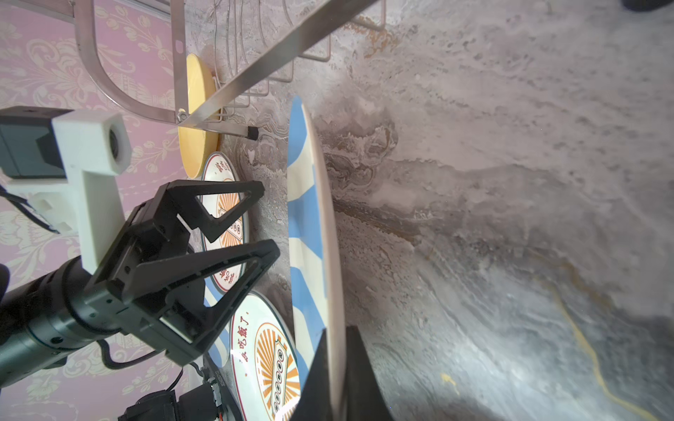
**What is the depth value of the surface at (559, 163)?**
9.9 cm.

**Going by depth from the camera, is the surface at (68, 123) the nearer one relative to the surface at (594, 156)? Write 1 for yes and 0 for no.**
0

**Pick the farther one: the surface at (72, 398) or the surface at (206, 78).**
The surface at (72, 398).

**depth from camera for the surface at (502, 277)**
11.6 cm.

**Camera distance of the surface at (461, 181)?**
12.7 cm.

